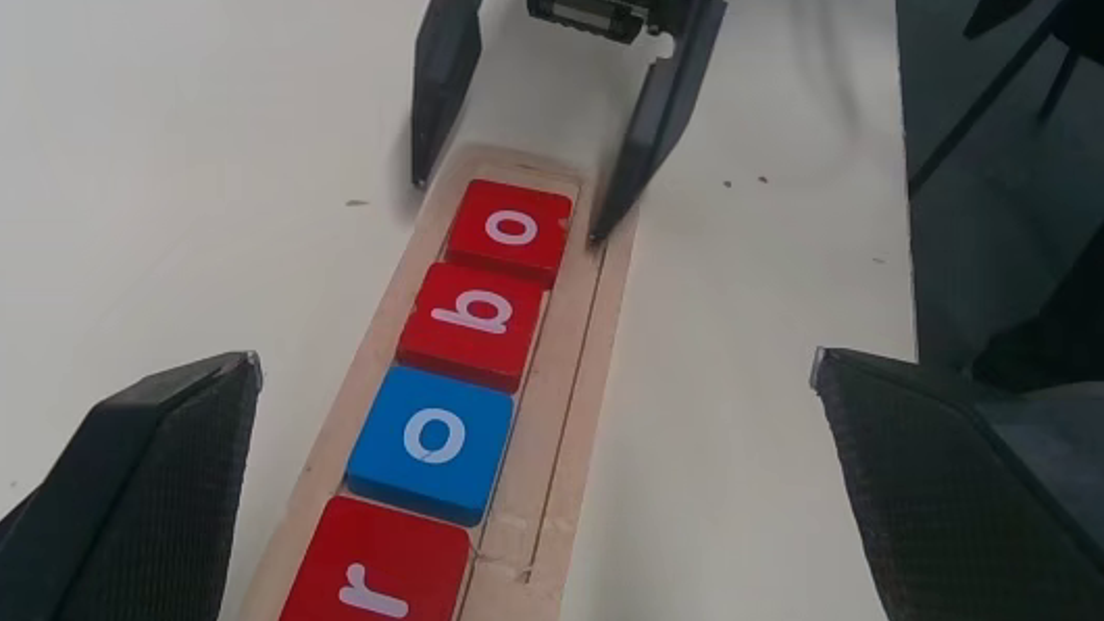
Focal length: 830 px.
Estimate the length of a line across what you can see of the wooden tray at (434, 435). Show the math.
Actual size: about 6.0 cm
Opposite edges: (333, 404), (584, 482)
Apparent size = sqrt((584 - 333)^2 + (482 - 404)^2) = 263 px
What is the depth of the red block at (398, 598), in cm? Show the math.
Actual size: about 3.1 cm
Opposite edges: (298, 571), (453, 613)
Apparent size = sqrt((453 - 298)^2 + (613 - 571)^2) = 161 px
Distance from the camera = focal length * actual size / apparent size = 830 * 3.1 / 161 = 16.0 cm
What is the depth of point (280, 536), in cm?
17.1
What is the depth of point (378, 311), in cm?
21.4
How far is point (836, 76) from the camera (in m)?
0.31
